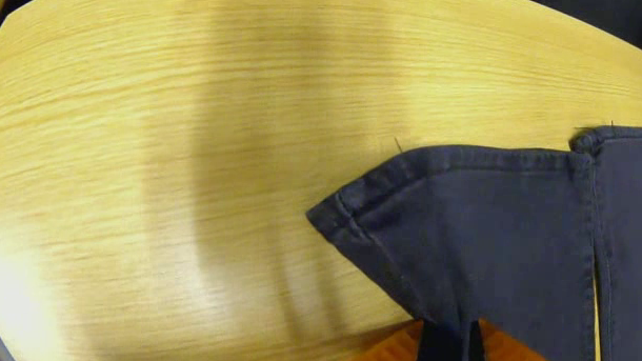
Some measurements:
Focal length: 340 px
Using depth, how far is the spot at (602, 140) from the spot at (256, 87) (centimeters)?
About 24.9 centimeters.
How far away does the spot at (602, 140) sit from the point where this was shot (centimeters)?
It's 19.2 centimeters away.
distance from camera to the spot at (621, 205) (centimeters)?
I'd estimate 19.1 centimeters.
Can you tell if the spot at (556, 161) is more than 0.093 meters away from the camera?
Yes.
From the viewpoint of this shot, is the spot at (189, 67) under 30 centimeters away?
Yes.
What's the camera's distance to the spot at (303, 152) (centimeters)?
14.5 centimeters from the camera.
